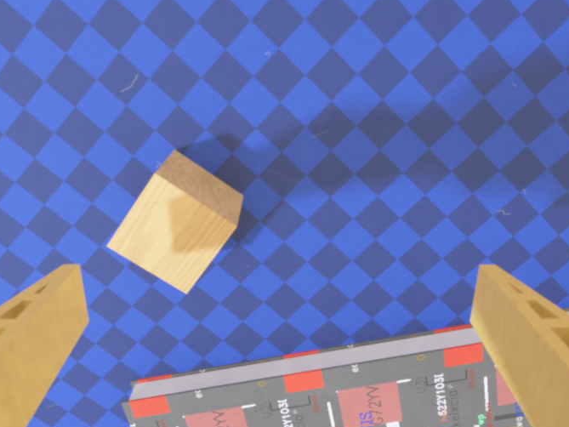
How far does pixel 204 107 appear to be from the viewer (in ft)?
0.572

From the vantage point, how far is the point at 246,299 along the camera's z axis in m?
0.203

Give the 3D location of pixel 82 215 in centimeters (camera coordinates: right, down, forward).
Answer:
(-7.7, 0.1, 18.9)

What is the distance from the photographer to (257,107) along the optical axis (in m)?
0.175

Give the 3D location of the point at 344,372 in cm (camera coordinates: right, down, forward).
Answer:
(2.4, 6.4, 19.9)

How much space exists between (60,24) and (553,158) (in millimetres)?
180

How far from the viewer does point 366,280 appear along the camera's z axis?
20.0 cm

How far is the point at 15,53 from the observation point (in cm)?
16.7

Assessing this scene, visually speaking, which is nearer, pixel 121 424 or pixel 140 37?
pixel 140 37

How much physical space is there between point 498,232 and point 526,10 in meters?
0.081

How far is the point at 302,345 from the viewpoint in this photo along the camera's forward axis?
0.211 metres

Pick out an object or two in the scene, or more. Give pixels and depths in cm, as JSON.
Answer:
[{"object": "block", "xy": [179, 222], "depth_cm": 15.7}]

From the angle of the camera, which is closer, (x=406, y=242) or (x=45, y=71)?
(x=45, y=71)

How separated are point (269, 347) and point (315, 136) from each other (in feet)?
0.306

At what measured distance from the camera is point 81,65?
169mm

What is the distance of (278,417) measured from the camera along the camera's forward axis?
0.207 meters

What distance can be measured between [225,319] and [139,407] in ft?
0.167
